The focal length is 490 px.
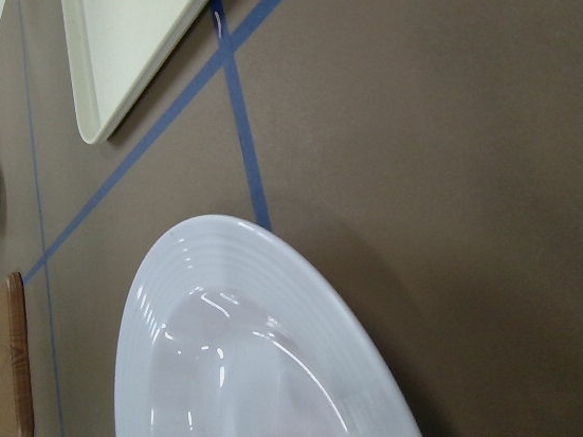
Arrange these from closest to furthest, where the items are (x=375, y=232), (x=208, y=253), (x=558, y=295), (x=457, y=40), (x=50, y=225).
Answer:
(x=558, y=295) → (x=457, y=40) → (x=375, y=232) → (x=208, y=253) → (x=50, y=225)

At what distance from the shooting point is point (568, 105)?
0.125m

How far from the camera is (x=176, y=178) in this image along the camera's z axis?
0.293 metres

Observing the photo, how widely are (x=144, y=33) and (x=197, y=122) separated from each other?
0.305 feet

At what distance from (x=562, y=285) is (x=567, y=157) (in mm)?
33

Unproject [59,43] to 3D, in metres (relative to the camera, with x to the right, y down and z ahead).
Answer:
(-0.228, -0.172, 0.479)

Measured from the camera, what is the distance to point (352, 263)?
0.184 metres

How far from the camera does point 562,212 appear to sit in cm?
12.7

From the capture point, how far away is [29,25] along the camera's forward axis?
57.4 centimetres

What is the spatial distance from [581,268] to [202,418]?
0.603 feet

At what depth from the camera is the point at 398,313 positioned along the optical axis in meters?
0.168

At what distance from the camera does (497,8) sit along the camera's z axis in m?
0.139

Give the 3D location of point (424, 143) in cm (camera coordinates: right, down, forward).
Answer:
(4.3, -2.4, 15.8)

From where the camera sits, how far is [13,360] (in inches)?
24.35

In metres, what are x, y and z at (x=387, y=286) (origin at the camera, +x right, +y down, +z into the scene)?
(0.034, 0.024, 0.171)

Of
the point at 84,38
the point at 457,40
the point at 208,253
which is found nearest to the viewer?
the point at 457,40

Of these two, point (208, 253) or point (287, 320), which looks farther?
point (208, 253)

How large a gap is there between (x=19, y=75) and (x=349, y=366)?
647 millimetres

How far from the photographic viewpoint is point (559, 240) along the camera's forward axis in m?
0.128

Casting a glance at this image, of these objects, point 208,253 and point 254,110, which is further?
point 254,110

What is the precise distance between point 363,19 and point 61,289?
0.432m

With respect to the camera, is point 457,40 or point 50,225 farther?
point 50,225

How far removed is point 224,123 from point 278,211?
0.063 m
